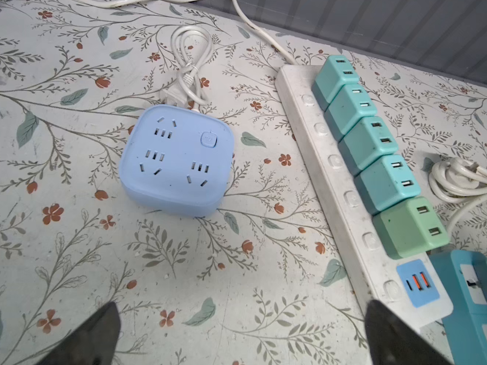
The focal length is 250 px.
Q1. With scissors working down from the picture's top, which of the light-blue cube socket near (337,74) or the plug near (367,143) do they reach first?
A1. The light-blue cube socket.

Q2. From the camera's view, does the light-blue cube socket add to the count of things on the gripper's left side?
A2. No.

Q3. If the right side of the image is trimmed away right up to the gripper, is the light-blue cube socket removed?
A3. Yes.

